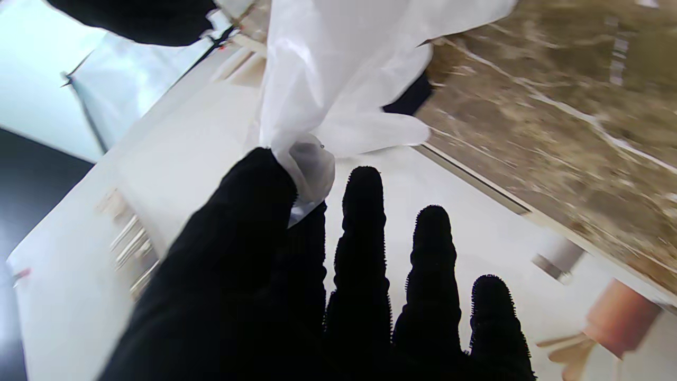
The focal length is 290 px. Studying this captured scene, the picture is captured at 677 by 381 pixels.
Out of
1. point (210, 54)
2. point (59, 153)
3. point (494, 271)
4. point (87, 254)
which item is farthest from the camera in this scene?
point (59, 153)

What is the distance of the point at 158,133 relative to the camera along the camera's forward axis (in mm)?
1049

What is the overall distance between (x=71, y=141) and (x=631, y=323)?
3373mm

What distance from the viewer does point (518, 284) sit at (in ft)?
1.62

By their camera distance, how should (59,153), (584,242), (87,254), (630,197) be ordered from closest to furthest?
(630,197) → (584,242) → (87,254) → (59,153)

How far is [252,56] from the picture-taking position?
990 mm

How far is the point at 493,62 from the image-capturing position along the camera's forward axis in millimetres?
264

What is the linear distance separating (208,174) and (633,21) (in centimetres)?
92.1

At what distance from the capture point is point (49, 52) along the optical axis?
1886mm

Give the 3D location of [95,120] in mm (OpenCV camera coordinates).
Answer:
(-1578, -478, 1826)

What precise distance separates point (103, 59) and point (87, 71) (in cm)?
16.6

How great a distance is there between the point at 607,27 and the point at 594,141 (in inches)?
4.53

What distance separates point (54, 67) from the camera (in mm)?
1958

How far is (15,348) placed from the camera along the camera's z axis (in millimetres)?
910

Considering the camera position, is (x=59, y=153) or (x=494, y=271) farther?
(x=59, y=153)

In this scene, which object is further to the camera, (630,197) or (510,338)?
(630,197)

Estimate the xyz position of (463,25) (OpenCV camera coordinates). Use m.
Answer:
(0.104, -0.146, 0.248)

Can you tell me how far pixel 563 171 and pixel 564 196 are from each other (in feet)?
0.18

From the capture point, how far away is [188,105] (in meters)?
1.04

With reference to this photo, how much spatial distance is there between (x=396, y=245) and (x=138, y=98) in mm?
1898

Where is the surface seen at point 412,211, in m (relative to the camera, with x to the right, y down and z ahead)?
(0.148, 0.035, 0.615)

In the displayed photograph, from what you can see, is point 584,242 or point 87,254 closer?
point 584,242

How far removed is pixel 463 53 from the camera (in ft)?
0.93
